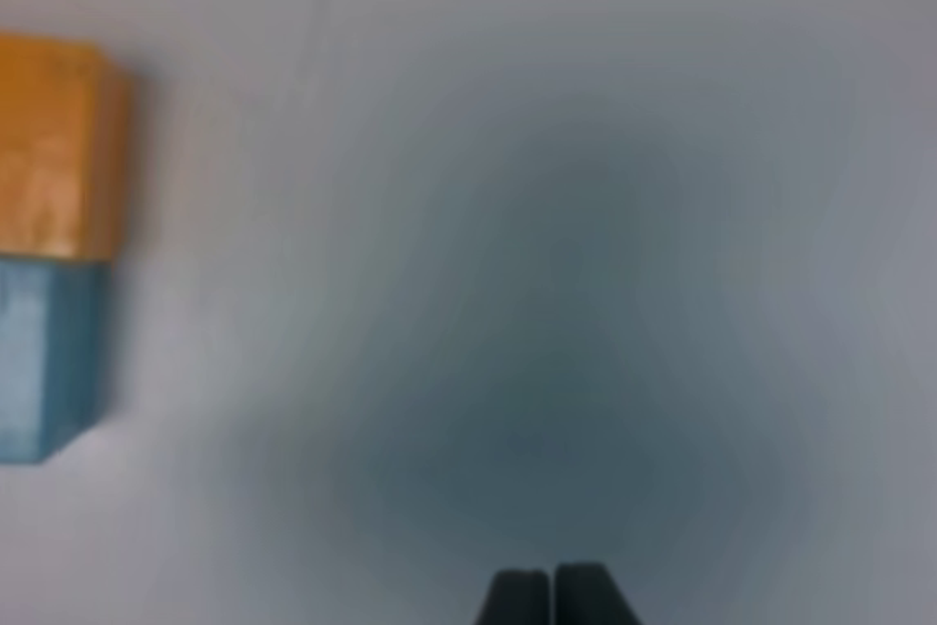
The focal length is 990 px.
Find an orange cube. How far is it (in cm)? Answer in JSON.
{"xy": [44, 146], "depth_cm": 18.8}
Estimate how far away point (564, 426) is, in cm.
24.5
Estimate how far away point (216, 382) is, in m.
0.23
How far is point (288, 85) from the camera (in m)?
0.23
